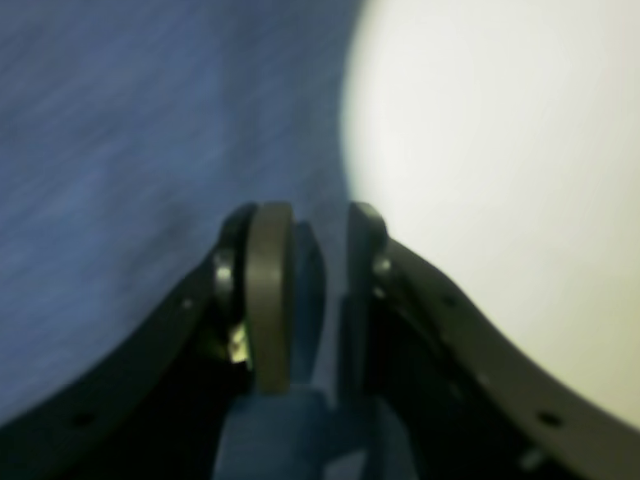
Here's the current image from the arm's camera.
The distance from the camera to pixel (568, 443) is 5 cm.
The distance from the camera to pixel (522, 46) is 12 cm.
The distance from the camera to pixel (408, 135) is 12 cm.
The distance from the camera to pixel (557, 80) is 12 cm.
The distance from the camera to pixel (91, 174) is 13 cm.
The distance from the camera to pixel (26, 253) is 13 cm.
